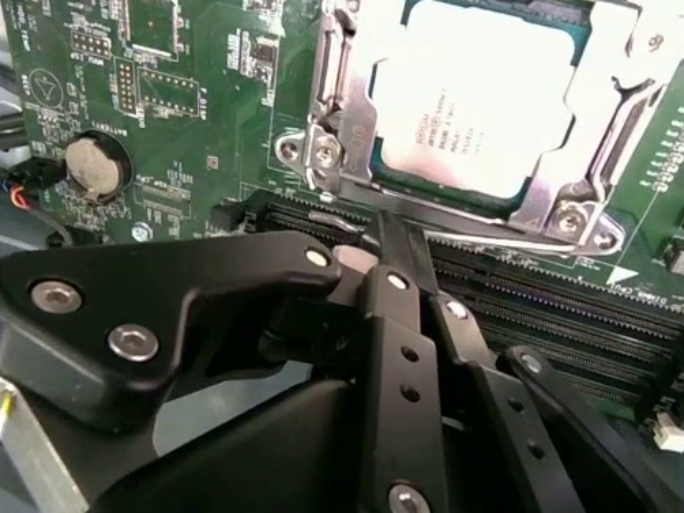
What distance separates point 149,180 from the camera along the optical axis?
0.611ft

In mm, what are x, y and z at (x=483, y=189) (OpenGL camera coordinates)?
(38, 18, -146)

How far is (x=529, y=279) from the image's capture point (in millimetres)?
162

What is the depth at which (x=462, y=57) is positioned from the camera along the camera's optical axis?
0.428 ft

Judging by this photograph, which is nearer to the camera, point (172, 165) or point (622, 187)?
point (622, 187)

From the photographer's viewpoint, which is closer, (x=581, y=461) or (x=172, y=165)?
(x=581, y=461)

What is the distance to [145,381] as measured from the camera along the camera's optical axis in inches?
2.73

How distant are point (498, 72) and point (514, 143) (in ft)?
0.060

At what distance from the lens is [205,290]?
8.9 cm

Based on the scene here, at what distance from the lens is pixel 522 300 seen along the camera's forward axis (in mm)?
167

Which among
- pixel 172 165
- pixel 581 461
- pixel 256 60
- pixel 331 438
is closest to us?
pixel 331 438

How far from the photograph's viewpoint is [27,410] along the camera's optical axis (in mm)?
69

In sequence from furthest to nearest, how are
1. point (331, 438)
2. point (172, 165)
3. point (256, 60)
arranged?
point (172, 165)
point (256, 60)
point (331, 438)

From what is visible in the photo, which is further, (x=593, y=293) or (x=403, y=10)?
(x=593, y=293)

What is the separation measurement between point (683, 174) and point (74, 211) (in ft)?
0.654

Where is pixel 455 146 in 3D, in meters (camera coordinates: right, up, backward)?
(0.030, 0.029, -0.142)

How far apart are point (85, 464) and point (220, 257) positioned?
43mm

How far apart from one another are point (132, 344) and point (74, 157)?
0.133 m

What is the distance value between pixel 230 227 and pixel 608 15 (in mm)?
112

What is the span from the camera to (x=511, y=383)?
103mm

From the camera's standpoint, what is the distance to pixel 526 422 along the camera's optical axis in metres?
0.092

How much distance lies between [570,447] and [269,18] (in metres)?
0.127

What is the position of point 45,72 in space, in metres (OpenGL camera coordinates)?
(-0.095, 0.059, -0.176)
